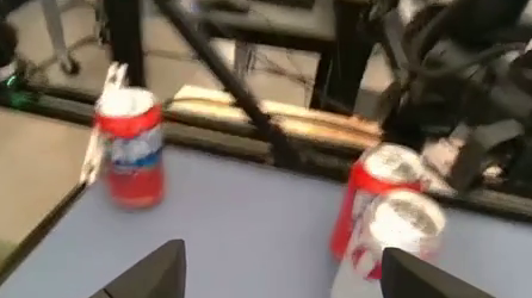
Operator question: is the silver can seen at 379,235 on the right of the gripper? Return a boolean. True
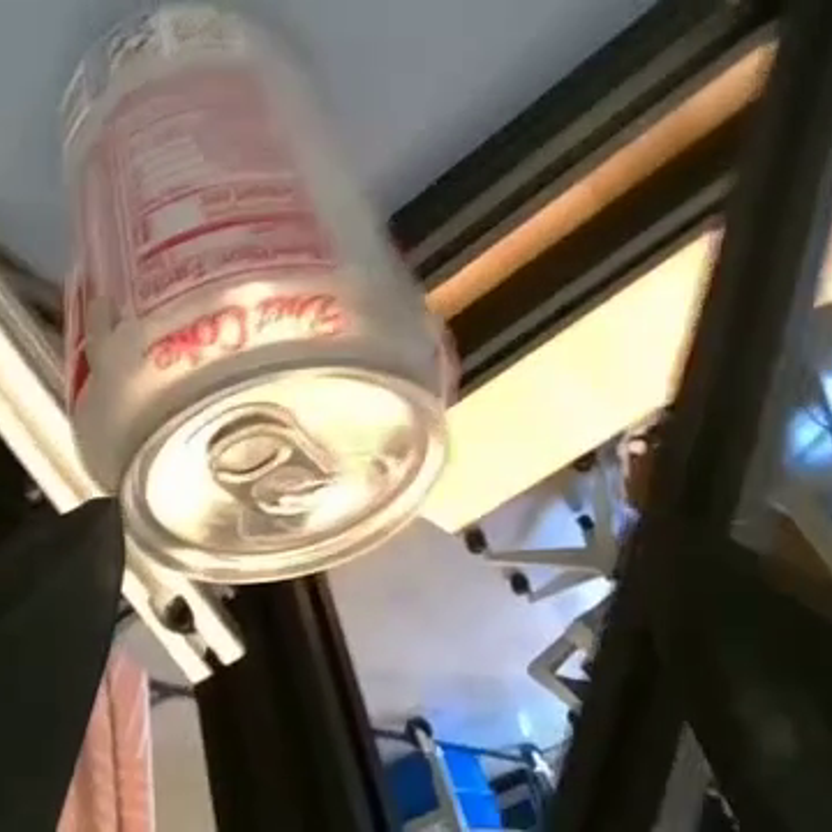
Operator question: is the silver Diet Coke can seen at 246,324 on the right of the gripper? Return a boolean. False
